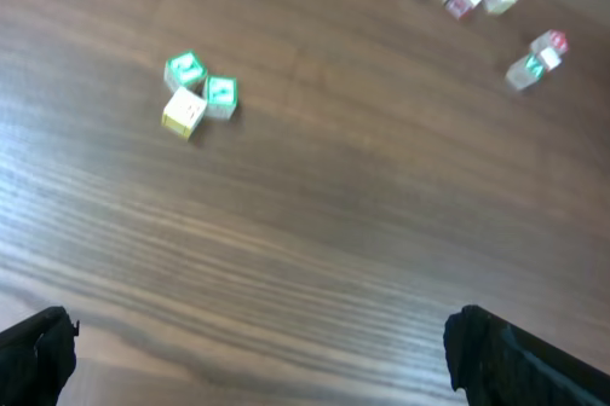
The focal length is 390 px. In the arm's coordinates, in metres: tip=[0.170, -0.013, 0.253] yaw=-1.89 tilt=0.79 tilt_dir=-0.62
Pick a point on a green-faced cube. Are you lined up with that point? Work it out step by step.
Green-faced cube: at (220, 91)
Going straight down, the gripper lands at: (173, 311)
Offset right in the picture: about 0.026 m
Offset up in the picture: about 0.205 m
Picture right, in the arm's axes = (cos(yaw), sin(yaw)) = (cos(-1.89), sin(-1.89)) = (-0.314, -0.949)
Picture up, in the arm's axes = (-sin(yaw), cos(yaw)) = (0.949, -0.314)
Move = offset right * picture right + offset up * picture up = 0.026 * (-0.314, -0.949) + 0.205 * (0.949, -0.314) = (0.186, -0.089) m
Target = tip + move = (0.170, -0.013) + (0.186, -0.089) = (0.356, -0.102) m
Length of the move = sqrt(0.186^2 + (-0.089)^2) = 0.206 m
Lined up (within 0.02 m)? 0.206 >= 0.02, so no
